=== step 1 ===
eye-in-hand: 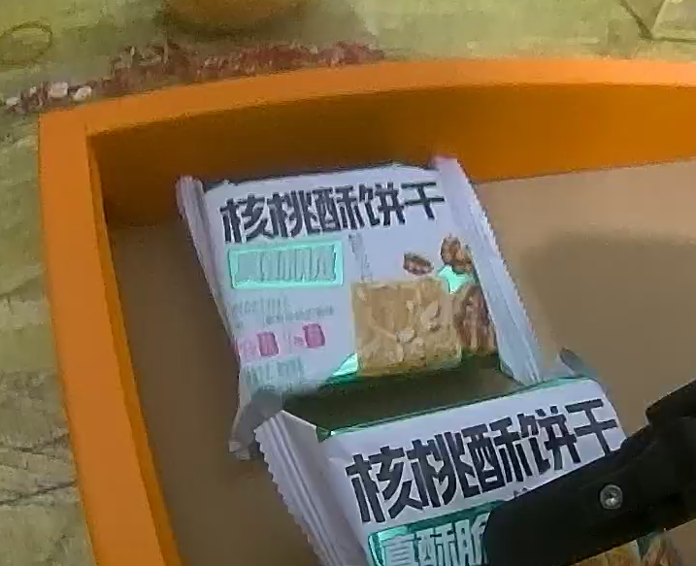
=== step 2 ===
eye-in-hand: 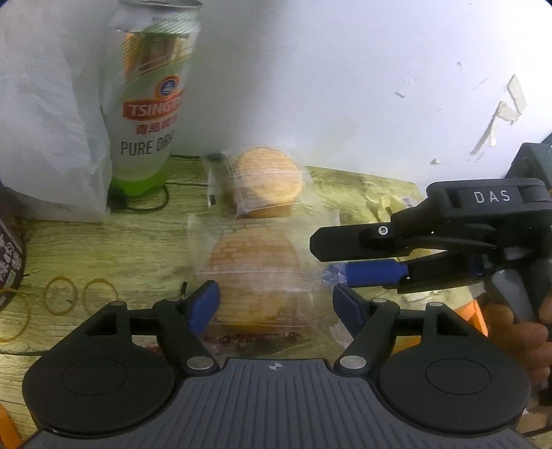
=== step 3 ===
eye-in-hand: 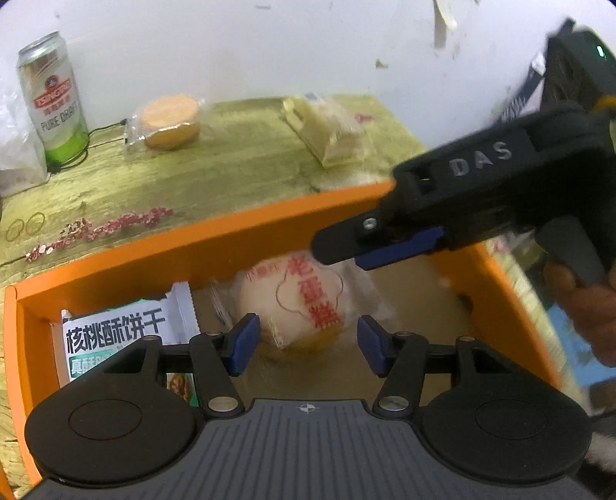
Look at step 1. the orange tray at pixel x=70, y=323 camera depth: 17.9 cm
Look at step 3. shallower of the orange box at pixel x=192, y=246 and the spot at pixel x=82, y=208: the orange box at pixel x=192, y=246
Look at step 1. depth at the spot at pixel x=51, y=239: 19.3 cm
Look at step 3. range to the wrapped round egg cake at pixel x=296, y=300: 17.1 cm
